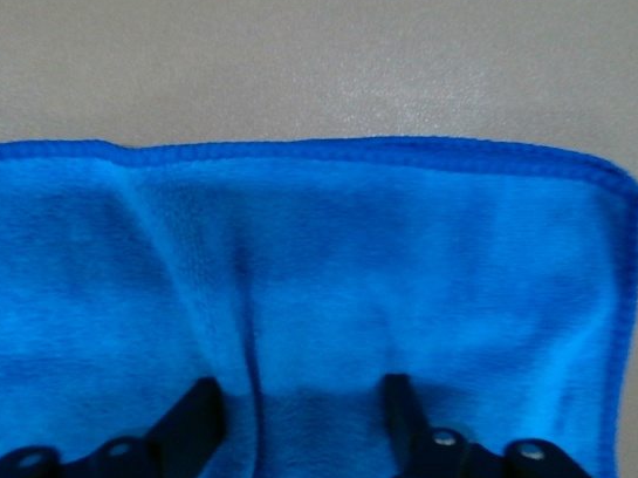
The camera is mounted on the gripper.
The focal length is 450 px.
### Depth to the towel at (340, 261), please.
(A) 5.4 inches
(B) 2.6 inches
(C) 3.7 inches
(A) 5.4 inches

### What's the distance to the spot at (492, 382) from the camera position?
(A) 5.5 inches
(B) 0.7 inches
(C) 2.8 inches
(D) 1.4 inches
(A) 5.5 inches

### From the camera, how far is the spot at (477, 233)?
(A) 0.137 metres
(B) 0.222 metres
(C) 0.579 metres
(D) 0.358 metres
(A) 0.137 metres

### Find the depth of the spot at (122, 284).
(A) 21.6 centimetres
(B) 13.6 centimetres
(B) 13.6 centimetres

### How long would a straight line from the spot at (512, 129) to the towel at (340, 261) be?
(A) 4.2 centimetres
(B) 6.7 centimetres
(B) 6.7 centimetres

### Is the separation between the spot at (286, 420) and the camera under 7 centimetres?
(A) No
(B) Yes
(A) No

